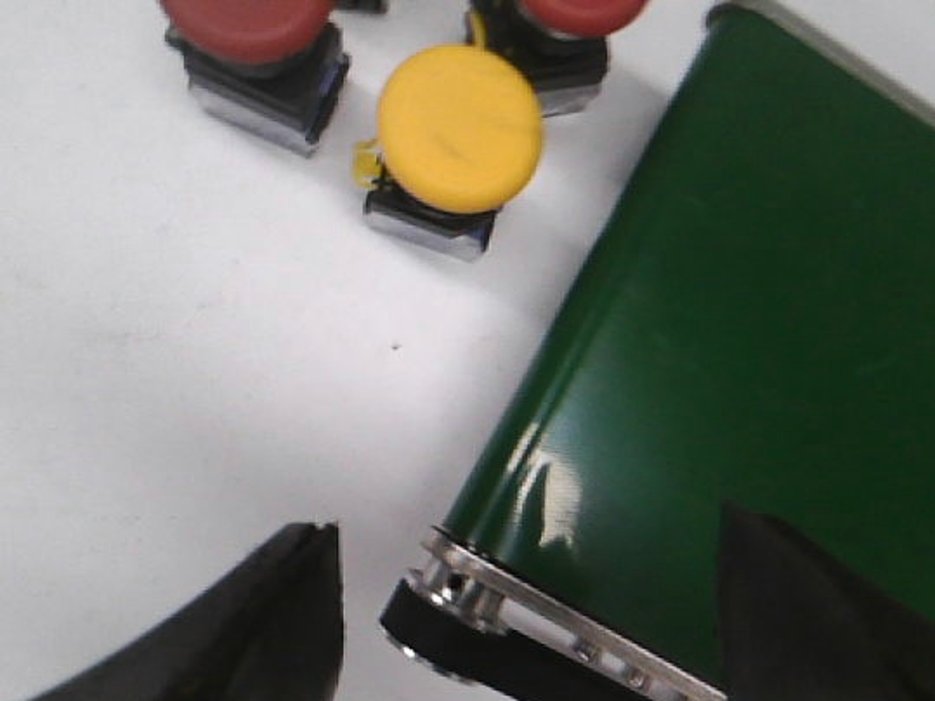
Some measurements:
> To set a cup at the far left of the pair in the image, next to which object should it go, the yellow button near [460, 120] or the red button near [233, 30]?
the red button
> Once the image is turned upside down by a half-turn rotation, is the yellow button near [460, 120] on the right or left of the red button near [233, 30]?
left
